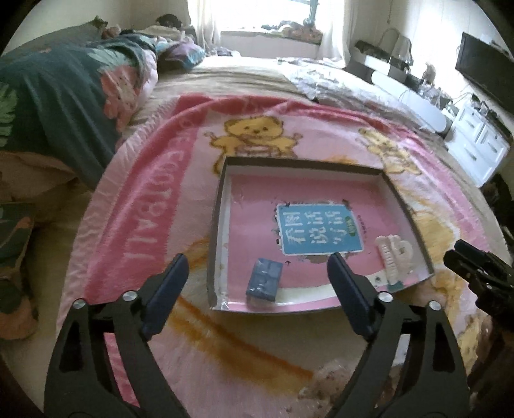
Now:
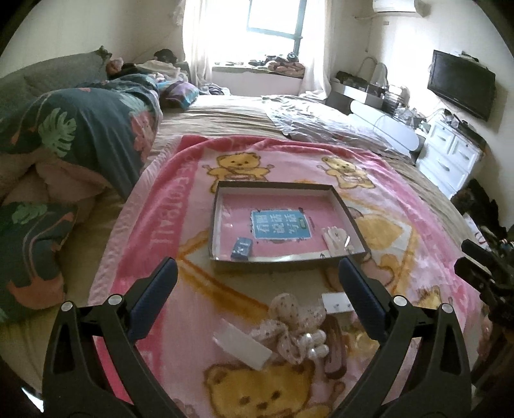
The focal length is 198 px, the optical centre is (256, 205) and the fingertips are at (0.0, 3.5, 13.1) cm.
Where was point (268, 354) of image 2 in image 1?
out of view
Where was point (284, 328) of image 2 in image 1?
[326, 409]
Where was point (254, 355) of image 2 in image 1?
out of view
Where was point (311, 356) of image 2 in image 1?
out of view
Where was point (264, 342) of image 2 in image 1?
out of view
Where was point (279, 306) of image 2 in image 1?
[323, 380]
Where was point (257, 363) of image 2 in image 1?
out of view
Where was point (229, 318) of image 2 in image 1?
[243, 388]
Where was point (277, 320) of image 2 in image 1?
[318, 399]
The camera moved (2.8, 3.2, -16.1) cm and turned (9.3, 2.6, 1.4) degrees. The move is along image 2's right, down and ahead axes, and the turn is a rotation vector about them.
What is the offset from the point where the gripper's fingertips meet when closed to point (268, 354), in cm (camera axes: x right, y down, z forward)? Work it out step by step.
Same point in image 1: out of view, so can't triangulate
Estimated depth: about 19.7 cm
Right of the camera: about 1.5 cm
Down from the camera: about 18.7 cm
Offset = (right, down, depth) - fingertips = (1.5, 18.7, 19.7) - (0.0, 3.5, 13.1) = (1.5, 15.2, 6.6) cm
Between the fingers? no
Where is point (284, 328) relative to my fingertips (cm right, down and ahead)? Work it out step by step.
Same point in image 1: (326, 409)
Lens distortion: too large to triangulate
Estimated depth: about 23.4 cm
Right of the camera: about 3.8 cm
Down from the camera: about 17.0 cm
Offset = (right, down, depth) - fingertips = (3.8, 17.0, 23.4) - (0.0, 3.5, 13.1) = (3.8, 13.5, 10.3) cm
Between the fingers? no
